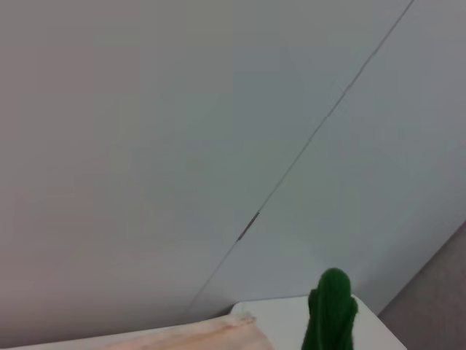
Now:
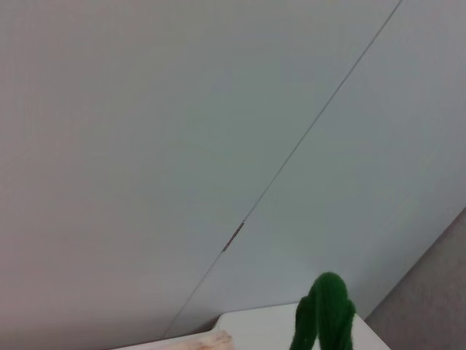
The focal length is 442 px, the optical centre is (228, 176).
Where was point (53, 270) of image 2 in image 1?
[77, 252]
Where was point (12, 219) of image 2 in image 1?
[40, 201]
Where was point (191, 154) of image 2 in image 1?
[209, 143]
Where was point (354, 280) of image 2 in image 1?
[367, 275]
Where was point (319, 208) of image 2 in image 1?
[333, 201]
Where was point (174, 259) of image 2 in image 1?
[191, 246]
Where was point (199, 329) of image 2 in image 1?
[216, 315]
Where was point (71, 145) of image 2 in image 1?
[97, 131]
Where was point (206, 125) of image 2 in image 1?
[224, 114]
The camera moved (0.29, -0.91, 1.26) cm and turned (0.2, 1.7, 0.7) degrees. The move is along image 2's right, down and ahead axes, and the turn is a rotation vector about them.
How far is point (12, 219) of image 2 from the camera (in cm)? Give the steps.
In image 1: (40, 201)
Lens distortion: small
With the camera's turn undone = (40, 201) rotated by (-0.2, -1.7, -0.7) degrees = (25, 205)
Parallax in y = 205 - 219 = -14 px
Pixels from centre = 205 - 176 = 29 px
Depth = (focal length · move down - pixels from centre · move ahead) / parallax = (442 · (-0.91) - 29 · 1.26) / (-14) = (-402.22 - 36.54) / (-14) = -438.76 / (-14) = 31.3 cm
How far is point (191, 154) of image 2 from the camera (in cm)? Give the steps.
In image 1: (209, 143)
Lens distortion: small
With the camera's turn undone = (209, 143) rotated by (-0.2, -1.7, -0.7) degrees = (195, 145)
Parallax in y = 145 - 154 = -9 px, too small to triangulate
Depth by eye ≈ 37.9 cm
